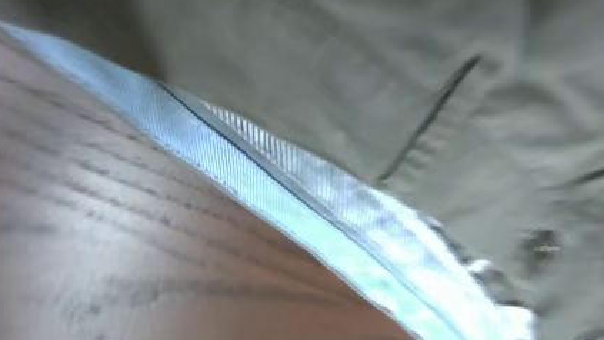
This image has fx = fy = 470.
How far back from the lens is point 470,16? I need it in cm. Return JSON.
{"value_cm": 14}
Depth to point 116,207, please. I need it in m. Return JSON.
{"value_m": 0.15}
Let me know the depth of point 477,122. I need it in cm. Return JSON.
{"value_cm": 16}
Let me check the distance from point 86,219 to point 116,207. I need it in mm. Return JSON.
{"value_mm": 9}
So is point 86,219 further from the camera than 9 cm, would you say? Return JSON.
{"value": true}
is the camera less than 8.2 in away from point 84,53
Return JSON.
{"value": true}
